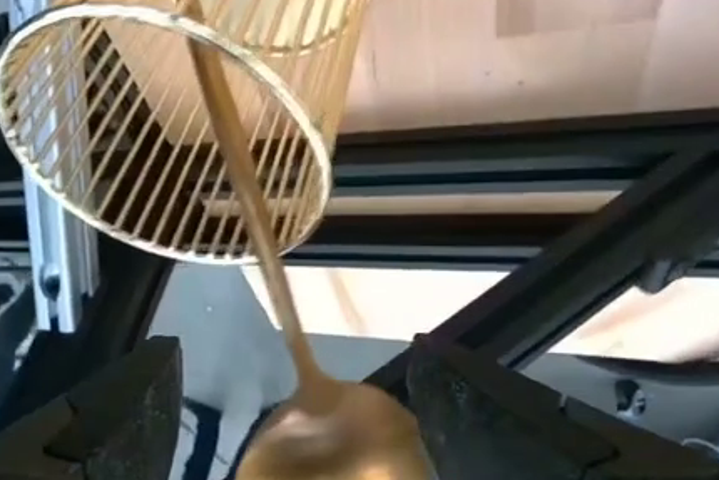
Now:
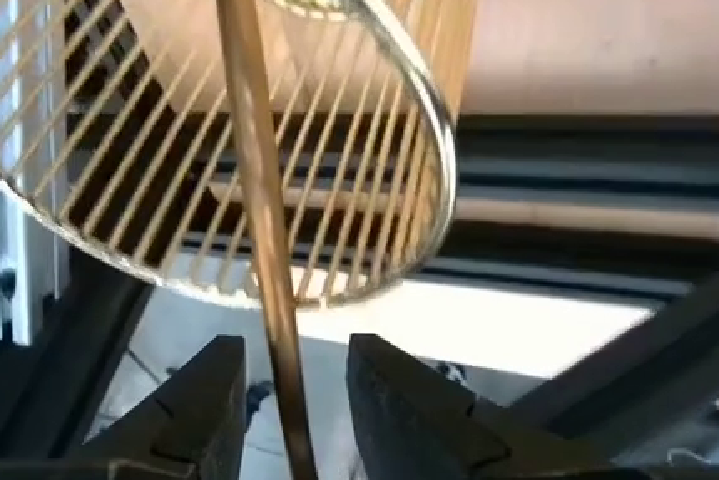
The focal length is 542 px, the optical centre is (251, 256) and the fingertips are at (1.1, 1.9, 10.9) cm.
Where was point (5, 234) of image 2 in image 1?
[51, 248]
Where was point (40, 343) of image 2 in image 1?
[82, 330]
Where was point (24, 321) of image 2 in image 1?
[68, 313]
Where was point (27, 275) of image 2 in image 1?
[69, 277]
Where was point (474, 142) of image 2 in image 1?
[393, 152]
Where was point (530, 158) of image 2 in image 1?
[444, 160]
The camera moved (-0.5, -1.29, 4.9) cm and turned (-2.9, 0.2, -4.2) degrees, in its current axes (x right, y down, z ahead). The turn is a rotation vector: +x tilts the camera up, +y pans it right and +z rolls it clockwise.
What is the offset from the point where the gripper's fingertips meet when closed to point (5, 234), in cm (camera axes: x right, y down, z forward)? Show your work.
Match in image 1: (51, 248)
Lens distortion: small
Without the rotation = (51, 248) rotated by (2.9, -0.2, 4.2) degrees = (50, 206)
Parallax in x = 50 - 5 = 45 px
Pixels from centre = 50 - 251 = -201 px
Depth = (focal length · move right - pixels from centre · move ahead) / parallax = (542 · (-0.5) - (-201) · 4.9) / 45 = (-271 - (-984.9)) / 45 = 713.9 / 45 = 15.9 cm
Right of the camera = (x - centre x) · depth / focal length = (5 - 251) · 15.9 / 542 = -7.2 cm
Down from the camera = (y - centre y) · depth / focal length = (234 - 256) · 15.9 / 542 = -0.6 cm
Offset = (right, down, depth) - fingertips = (-7.2, -0.6, 15.9) - (1.1, 1.9, 10.9) = (-8.3, -2.5, 5.0) cm
If I closed now, would that point be between the fingertips? no
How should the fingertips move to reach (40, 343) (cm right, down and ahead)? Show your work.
Match in image 1: (82, 330)
Lens distortion: small
Without the rotation = (82, 330) rotated by (2.9, -0.2, 4.2) degrees = (77, 290)
Parallax in y = 290 - 343 = -53 px
Pixels from centre = 290 - 256 = 34 px
Depth = (focal length · move down - pixels from centre · move ahead) / parallax = (542 · (-1.29) - 34 · 4.9) / (-53) = (-699.18 - 166.6) / (-53) = -865.78 / (-53) = 16.3 cm
Right of the camera = (x - centre x) · depth / focal length = (40 - 251) · 16.3 / 542 = -6.3 cm
Down from the camera = (y - centre y) · depth / focal length = (343 - 256) · 16.3 / 542 = 2.6 cm
Offset = (right, down, depth) - fingertips = (-6.3, 2.6, 16.3) - (1.1, 1.9, 10.9) = (-7.4, 0.7, 5.4) cm
If I closed now, would that point be between the fingertips? no
